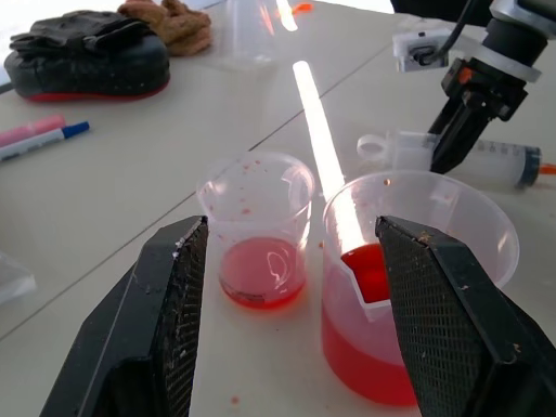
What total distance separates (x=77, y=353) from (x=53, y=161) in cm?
46.3

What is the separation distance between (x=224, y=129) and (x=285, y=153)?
8.8 cm

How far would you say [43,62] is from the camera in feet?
1.74

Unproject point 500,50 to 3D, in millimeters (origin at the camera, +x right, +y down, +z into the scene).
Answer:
(173, -124, 338)

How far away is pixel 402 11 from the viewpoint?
3.098ft

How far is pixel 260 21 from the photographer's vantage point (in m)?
0.60

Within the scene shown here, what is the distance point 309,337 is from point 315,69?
428mm

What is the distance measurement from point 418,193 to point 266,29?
1.454 feet

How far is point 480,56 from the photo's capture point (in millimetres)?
344

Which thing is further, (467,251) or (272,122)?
(272,122)

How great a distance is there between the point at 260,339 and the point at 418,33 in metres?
0.28

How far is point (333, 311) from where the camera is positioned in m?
0.24

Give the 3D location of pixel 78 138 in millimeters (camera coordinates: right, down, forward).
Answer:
(-239, -84, 496)

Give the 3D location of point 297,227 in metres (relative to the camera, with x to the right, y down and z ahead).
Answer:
(0.012, 0.012, 0.274)

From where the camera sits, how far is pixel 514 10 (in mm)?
324

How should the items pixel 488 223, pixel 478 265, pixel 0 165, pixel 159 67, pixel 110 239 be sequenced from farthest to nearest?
pixel 159 67 > pixel 0 165 > pixel 110 239 > pixel 488 223 > pixel 478 265

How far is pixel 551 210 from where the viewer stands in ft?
1.25

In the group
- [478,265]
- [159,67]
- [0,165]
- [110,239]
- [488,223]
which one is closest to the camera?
[478,265]

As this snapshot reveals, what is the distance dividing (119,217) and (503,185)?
35.4cm

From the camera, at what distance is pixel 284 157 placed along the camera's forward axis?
30.3cm

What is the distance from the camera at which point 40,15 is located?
0.77 m

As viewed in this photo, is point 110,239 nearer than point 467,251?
No

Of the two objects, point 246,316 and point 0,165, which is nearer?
point 246,316
